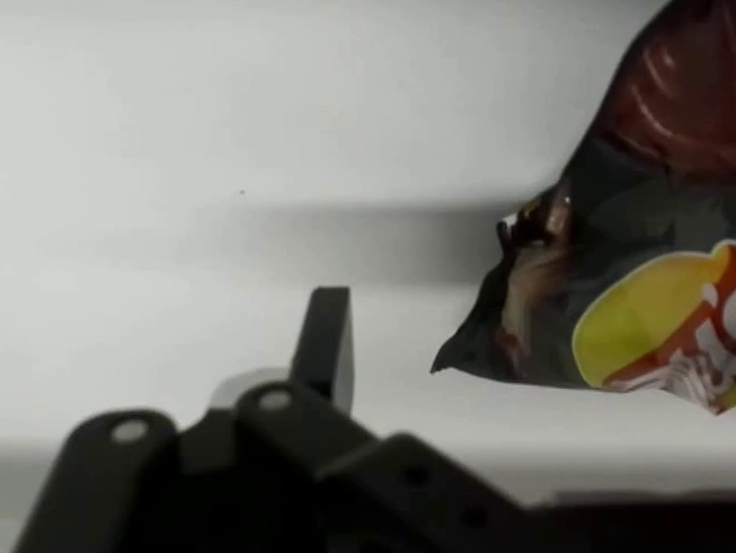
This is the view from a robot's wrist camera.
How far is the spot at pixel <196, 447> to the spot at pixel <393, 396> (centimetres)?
16.9 cm.
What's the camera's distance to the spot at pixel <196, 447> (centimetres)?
11.7 cm.
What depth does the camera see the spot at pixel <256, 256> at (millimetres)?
235 mm.
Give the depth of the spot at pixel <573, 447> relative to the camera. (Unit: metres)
0.295 m.
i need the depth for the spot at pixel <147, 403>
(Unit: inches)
11.8 in.
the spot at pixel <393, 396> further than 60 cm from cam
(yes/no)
No.
